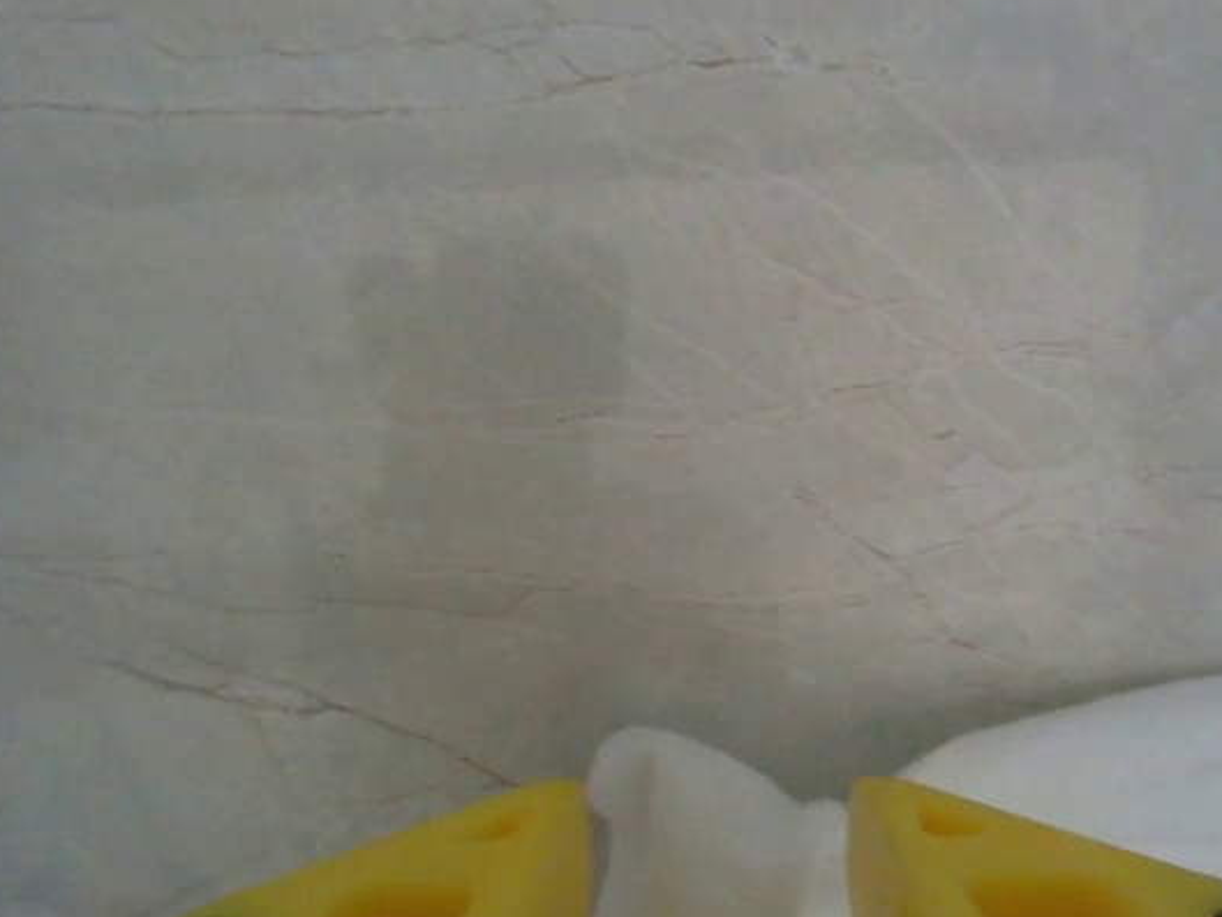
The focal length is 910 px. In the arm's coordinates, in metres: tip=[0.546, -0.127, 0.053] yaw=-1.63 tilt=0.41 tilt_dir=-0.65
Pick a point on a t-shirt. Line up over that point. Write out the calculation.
T-shirt: pixel (689, 853)
Going straight down, the gripper lands at: (669, 733)
Offset right in the picture ≈ 0.001 m
Offset up in the picture ≈ -0.012 m
Picture right, in the arm's axes = (cos(yaw), sin(yaw)) = (cos(-1.63), sin(-1.63)) = (-0.059, -0.998)
Picture up, in the arm's axes = (-sin(yaw), cos(yaw)) = (0.998, -0.059)
Move = offset right × picture right + offset up × picture up = 0.001 × (-0.059, -0.998) + (-0.012) × (0.998, -0.059) = (-0.012, 0.000) m
Goal = tip + move = (0.546, -0.127) + (-0.012, 0.000) = (0.534, -0.127) m
Length of the move = √((-0.012)² + 0.000²) = 0.012 m
Already lined up (within 0.02 m)? 0.012 < 0.02, so yes
